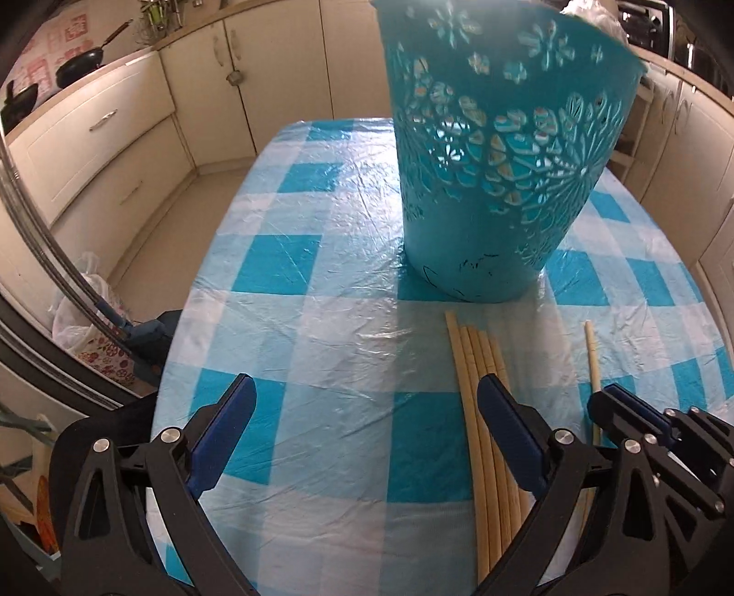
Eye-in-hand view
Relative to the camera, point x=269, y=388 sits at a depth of 0.137 m.
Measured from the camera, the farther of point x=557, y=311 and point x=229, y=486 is point x=557, y=311.
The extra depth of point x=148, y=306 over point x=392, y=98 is 0.611 m.
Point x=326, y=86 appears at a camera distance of 0.798 m.
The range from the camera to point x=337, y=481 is 0.109 m.
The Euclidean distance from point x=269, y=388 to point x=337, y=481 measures 0.060 m.
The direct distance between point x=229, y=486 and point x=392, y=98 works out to 0.202 m.
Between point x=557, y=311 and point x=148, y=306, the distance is 1.004 m.
